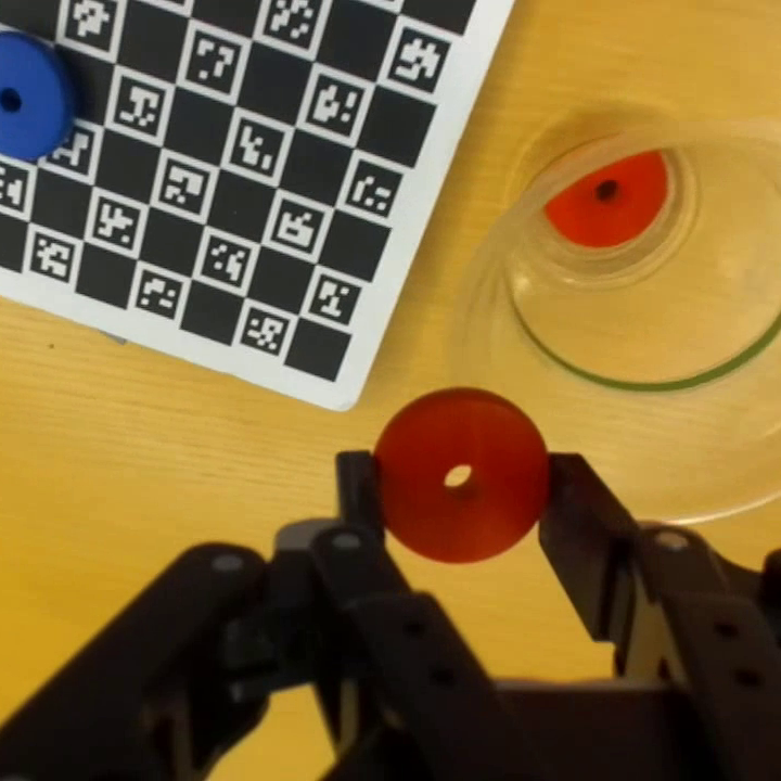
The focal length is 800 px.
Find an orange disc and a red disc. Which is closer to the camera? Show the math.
Orange disc: at (605, 209), depth: about 25.5 cm
Red disc: at (461, 446), depth: about 16.0 cm
Depths: 16.0 < 25.5
Closer: red disc
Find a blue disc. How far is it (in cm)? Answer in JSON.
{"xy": [13, 77], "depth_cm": 24.8}
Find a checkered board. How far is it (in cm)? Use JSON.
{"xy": [210, 229], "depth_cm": 27.1}
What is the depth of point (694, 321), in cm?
27.9
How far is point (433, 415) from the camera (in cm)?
16.1
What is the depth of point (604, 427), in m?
0.30
